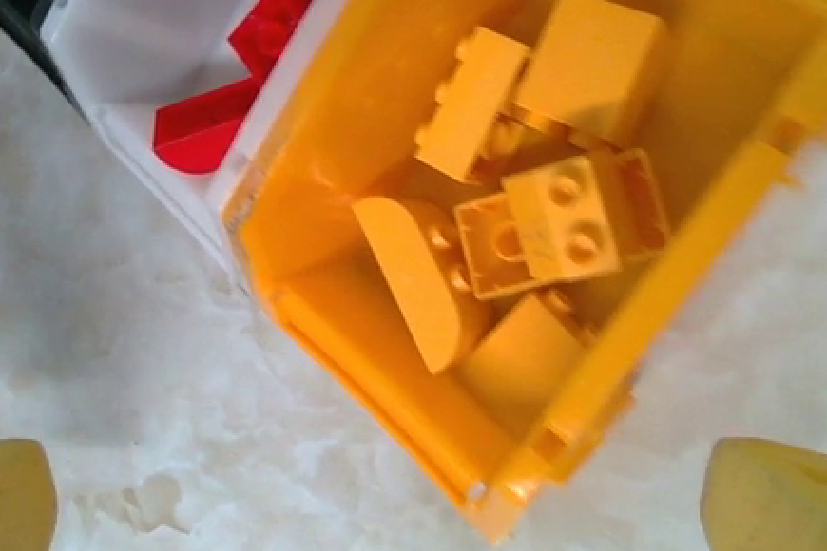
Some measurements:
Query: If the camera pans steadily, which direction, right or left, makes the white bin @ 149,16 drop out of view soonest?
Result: right
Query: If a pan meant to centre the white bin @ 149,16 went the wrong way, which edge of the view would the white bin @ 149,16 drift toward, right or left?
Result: left
